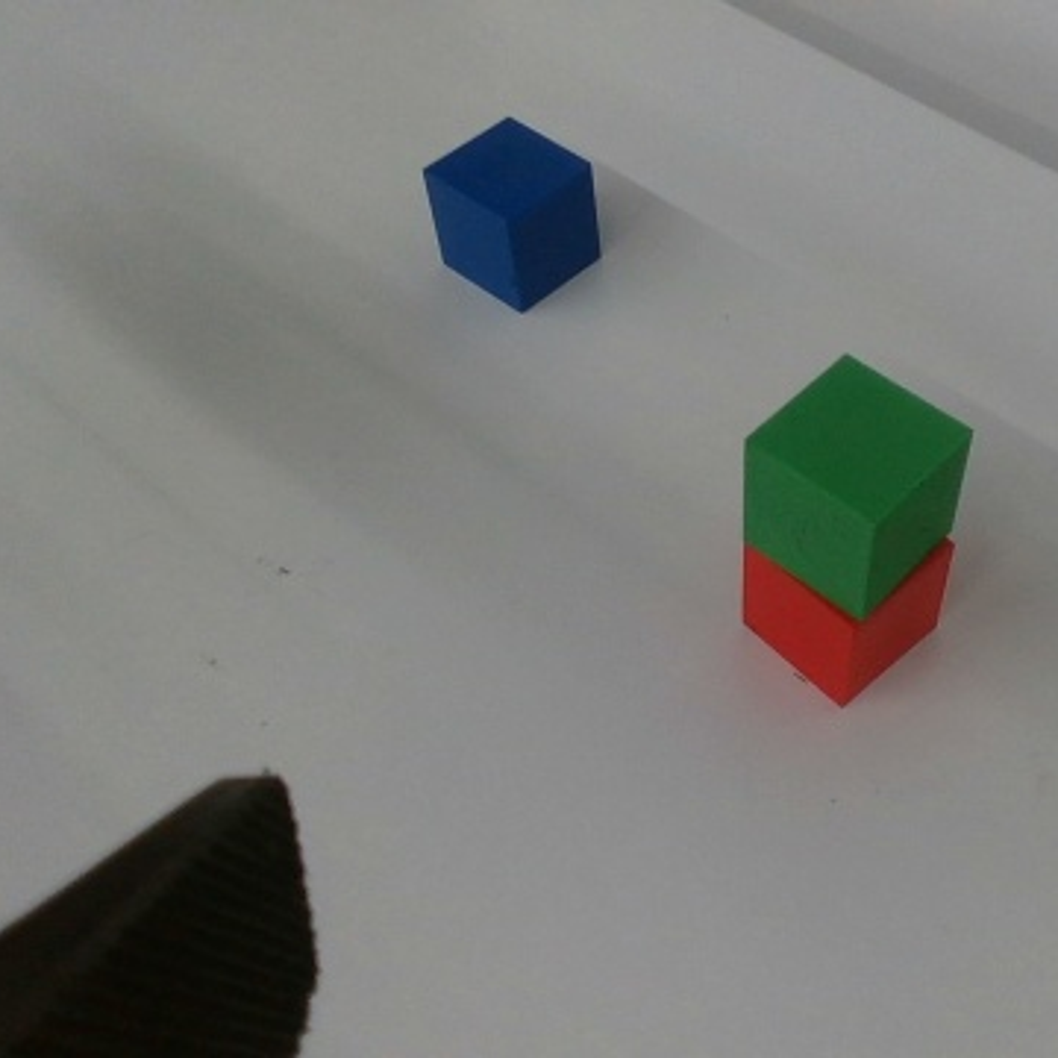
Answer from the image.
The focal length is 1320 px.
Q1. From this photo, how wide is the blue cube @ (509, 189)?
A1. approx. 7 centimetres

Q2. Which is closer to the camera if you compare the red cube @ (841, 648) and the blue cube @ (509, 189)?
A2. the red cube

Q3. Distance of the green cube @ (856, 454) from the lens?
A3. approx. 39 centimetres

